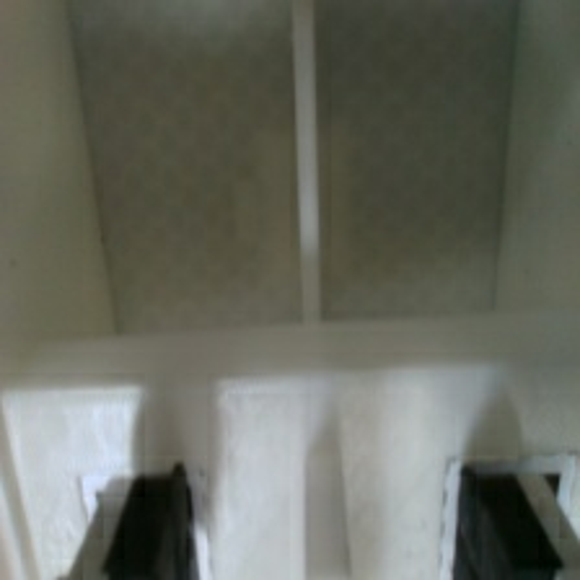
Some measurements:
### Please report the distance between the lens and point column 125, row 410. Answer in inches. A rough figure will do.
Roughly 3in.

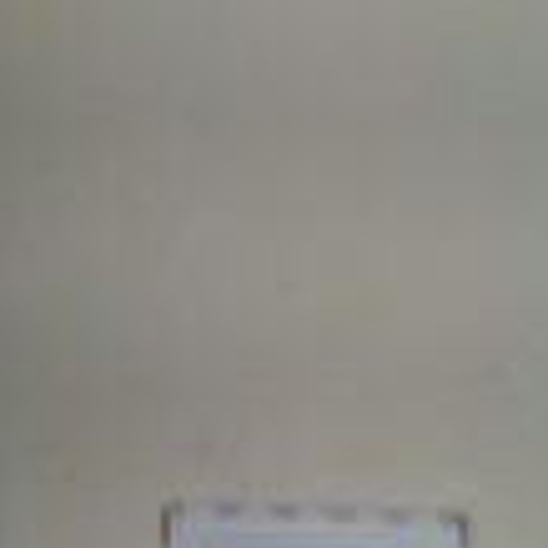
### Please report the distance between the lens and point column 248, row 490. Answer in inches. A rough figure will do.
Roughly 3in.

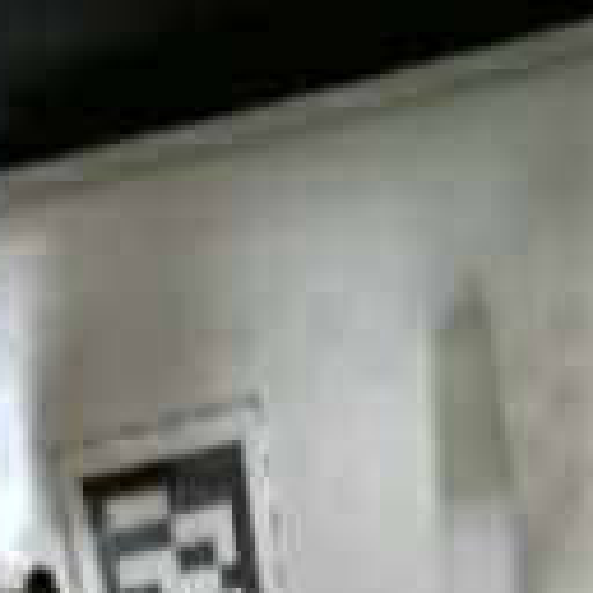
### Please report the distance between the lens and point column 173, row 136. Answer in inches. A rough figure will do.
Roughly 4in.

